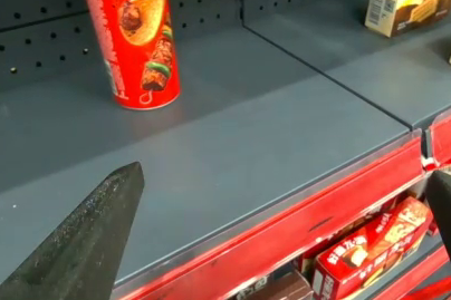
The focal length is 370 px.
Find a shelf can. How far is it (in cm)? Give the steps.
Location: (136, 50)
Edges: (103, 54), (174, 45)
Span in the image = √((174 - 103)² + (54 - 45)²) = 72 px
Real span ≈ 6.0 cm
Distance from the camera = focal length × real span / span in the image = 370 × 6.0 / 72 = 30.8 cm
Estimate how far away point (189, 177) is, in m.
0.29
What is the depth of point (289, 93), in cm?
37.0
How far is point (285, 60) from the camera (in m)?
0.42
